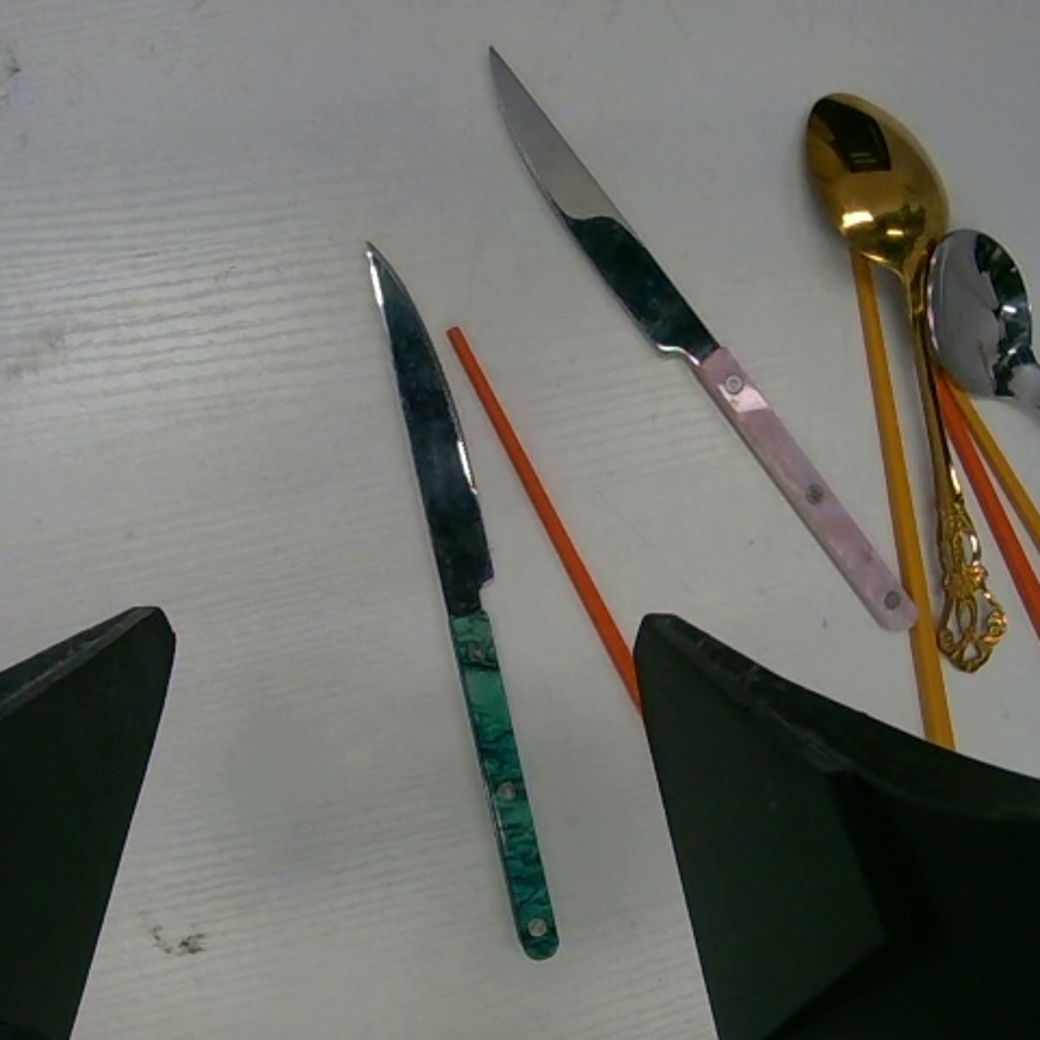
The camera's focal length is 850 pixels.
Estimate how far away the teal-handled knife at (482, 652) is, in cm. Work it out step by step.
True span ≈ 22.2 cm
Endpoints: (399, 279), (551, 955)
Span in pixels = √((551 - 399)² + (955 - 279)²) = 693 px
Depth = focal length · true span / span in pixels = 850 · 22.2 / 693 = 27.2 cm
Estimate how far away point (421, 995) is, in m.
0.27
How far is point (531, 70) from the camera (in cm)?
27.1
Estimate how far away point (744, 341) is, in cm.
28.1
